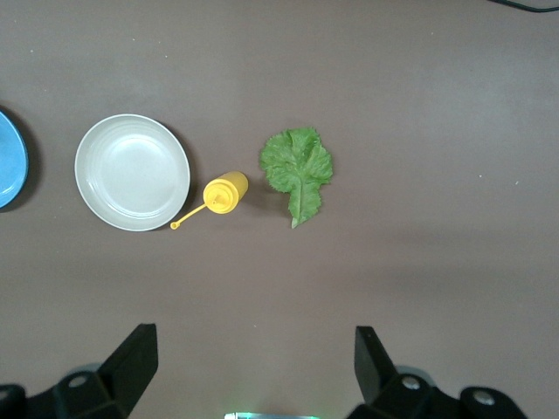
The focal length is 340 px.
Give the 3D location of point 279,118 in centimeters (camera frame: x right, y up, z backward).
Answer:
(-0.5, 15.5, -56.5)

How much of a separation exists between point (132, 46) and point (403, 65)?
442 mm

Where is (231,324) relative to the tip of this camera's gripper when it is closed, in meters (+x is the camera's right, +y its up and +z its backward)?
(-0.084, -0.156, -0.480)

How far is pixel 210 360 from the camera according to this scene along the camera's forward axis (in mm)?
661

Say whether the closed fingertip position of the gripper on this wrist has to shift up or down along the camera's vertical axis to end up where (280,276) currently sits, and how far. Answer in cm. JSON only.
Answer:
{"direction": "down", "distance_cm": 6.0}

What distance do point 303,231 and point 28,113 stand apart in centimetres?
51.9

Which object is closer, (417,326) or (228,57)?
(228,57)

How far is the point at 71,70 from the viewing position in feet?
1.837

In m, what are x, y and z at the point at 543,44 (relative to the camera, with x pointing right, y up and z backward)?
(0.413, 0.264, -0.529)

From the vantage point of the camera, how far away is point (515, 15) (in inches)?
20.57

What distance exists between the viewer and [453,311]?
2.045 ft

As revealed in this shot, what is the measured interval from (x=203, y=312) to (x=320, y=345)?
0.762 ft

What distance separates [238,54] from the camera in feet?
1.791

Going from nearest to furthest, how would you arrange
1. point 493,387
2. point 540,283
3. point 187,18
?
point 187,18
point 540,283
point 493,387

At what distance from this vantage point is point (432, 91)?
54.8 centimetres

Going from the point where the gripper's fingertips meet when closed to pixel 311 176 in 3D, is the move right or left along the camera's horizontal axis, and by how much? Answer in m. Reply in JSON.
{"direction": "right", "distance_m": 0.061}

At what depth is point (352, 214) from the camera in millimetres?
594

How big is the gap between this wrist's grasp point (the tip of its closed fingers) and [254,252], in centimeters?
45.2

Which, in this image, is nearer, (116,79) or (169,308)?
(116,79)

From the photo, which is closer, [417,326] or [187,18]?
[187,18]

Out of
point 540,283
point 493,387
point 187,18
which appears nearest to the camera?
point 187,18

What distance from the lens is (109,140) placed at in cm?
57.1

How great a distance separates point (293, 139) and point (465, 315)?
1.496 feet

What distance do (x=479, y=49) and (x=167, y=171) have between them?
1.798 ft

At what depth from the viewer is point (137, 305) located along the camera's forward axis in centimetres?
64.3

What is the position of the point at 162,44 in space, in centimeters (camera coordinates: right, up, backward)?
(-19.5, 27.2, -54.7)

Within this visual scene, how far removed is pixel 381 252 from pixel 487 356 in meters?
0.299
